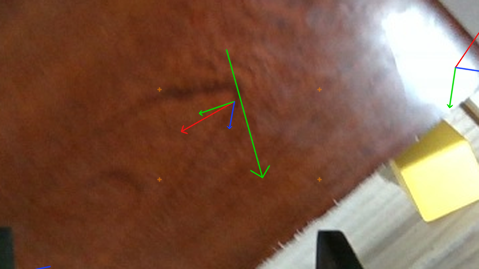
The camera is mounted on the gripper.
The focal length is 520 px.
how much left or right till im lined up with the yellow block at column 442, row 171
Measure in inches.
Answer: right by 7.1 in
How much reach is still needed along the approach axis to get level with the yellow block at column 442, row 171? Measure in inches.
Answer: roughly 7.4 in
